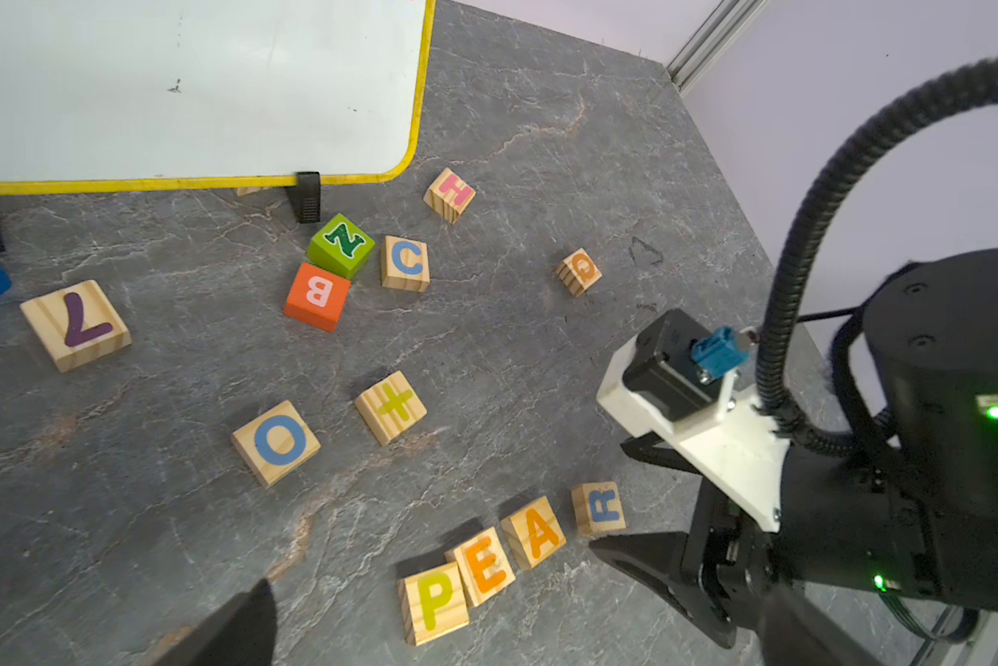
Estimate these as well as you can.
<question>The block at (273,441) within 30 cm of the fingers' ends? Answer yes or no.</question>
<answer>yes</answer>
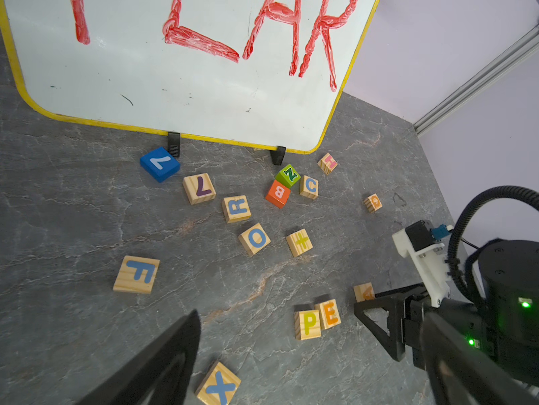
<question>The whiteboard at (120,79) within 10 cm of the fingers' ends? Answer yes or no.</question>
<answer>no</answer>
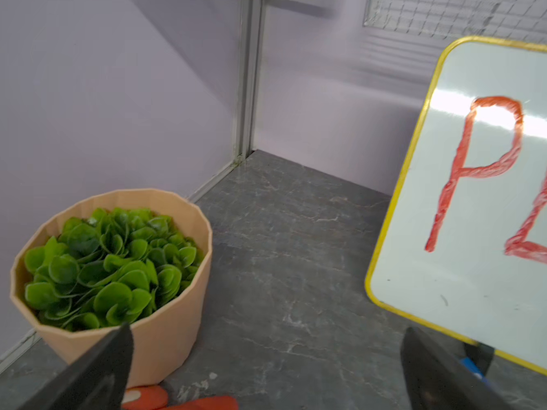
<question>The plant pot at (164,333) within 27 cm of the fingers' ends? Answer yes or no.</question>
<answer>yes</answer>
